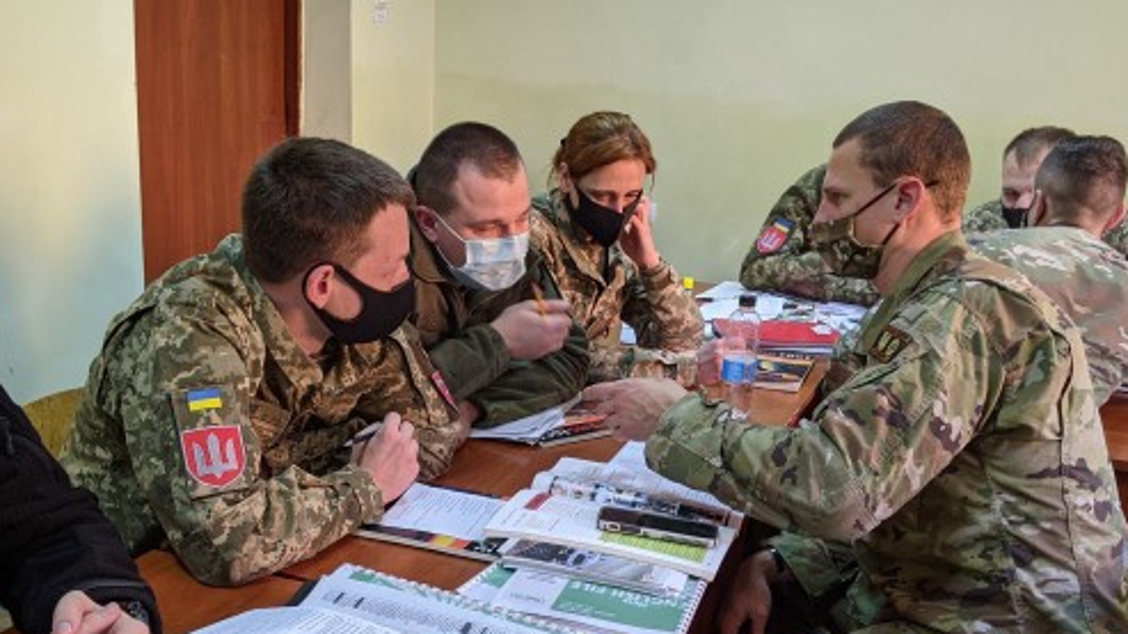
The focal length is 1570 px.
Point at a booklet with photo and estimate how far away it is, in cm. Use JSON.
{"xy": [591, 605], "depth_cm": 167.5}
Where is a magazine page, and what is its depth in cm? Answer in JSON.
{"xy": [591, 536], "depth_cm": 182.4}
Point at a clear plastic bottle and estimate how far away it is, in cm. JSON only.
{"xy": [740, 353], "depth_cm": 270.4}
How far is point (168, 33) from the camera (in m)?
3.835
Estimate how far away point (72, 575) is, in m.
1.581
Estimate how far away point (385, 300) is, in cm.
192.2
